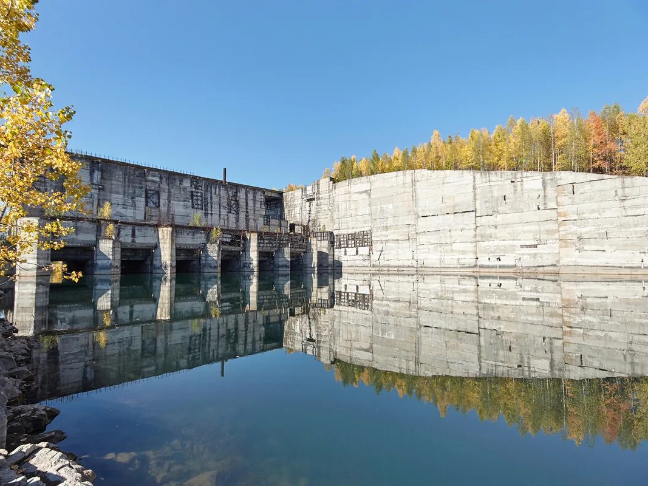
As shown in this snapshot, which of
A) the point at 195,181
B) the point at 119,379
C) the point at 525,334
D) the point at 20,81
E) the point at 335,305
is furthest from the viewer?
the point at 195,181

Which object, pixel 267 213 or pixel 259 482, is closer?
pixel 259 482

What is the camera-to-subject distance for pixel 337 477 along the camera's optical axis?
3.75 metres

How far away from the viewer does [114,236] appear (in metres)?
28.6

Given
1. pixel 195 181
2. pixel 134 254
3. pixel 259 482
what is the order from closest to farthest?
pixel 259 482 < pixel 134 254 < pixel 195 181

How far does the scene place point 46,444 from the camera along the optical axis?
382 centimetres

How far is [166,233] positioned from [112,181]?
40.7 feet

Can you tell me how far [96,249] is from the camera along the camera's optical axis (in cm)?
2764

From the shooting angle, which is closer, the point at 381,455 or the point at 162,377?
the point at 381,455

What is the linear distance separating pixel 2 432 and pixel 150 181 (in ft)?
139

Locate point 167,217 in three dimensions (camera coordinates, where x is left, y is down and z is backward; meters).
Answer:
(19.42, -3.19, -41.76)

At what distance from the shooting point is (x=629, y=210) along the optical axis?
32.1 metres

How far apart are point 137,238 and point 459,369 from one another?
1216 inches

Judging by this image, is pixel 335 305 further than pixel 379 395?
Yes

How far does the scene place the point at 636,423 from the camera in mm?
5083

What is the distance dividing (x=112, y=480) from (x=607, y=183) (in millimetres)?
41395

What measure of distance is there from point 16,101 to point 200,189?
4282 cm

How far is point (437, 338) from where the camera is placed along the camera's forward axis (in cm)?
1012

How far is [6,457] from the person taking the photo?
3.35 m

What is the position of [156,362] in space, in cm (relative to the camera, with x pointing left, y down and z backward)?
(381, 271, -766)

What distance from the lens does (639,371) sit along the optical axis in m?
7.26

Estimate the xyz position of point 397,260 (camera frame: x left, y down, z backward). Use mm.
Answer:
(-9272, 2279, -44483)

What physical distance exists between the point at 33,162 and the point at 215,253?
30.8 meters
